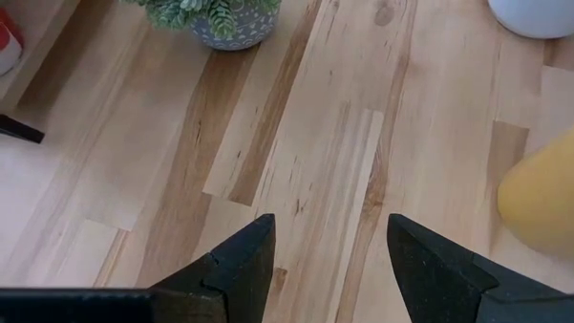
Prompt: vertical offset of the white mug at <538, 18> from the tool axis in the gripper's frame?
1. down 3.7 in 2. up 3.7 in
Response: 2

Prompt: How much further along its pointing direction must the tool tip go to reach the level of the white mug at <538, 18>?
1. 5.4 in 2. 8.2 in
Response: 2

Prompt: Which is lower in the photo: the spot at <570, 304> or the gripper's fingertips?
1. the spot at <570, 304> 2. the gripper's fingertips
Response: 1

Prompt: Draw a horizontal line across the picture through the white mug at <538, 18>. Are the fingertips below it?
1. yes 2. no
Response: 1

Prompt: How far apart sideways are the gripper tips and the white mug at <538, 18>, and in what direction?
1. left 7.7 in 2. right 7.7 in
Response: 2

